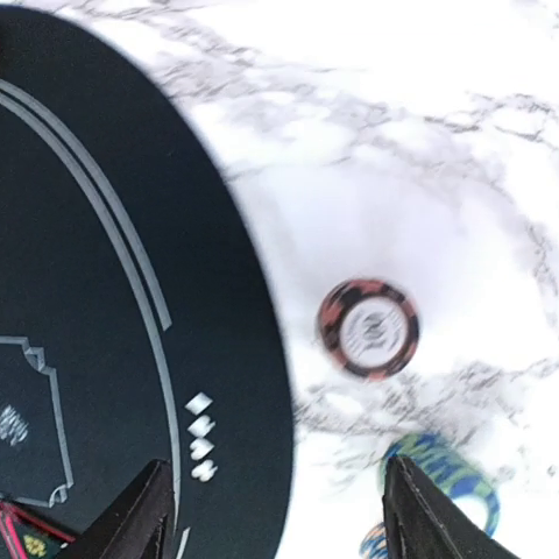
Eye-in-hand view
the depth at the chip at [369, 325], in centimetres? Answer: 15.2 centimetres.
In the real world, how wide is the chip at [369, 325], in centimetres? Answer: 4.3 centimetres.
